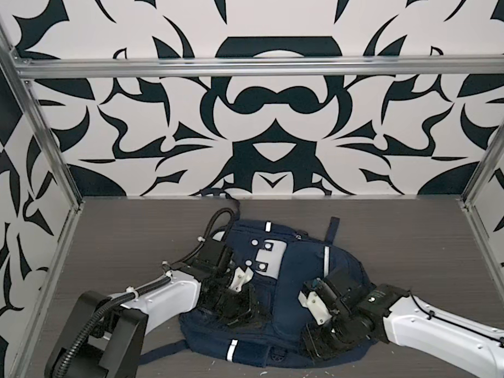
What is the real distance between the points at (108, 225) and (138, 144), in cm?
25.4
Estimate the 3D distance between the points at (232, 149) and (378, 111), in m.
0.401
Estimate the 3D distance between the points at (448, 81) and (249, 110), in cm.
49.3
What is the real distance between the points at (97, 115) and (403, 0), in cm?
76.8
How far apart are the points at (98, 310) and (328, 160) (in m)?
0.836
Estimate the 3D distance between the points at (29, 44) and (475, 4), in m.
0.971
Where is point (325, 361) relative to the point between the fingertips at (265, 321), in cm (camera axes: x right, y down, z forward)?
12.6, 7.7, -3.9
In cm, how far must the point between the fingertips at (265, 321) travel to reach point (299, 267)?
15.5
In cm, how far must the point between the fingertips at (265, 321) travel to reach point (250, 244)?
20.0
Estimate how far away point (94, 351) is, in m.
0.515
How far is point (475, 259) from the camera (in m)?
1.122
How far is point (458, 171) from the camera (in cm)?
121.9
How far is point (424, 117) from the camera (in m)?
1.093
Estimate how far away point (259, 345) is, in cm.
90.2
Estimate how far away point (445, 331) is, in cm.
54.2
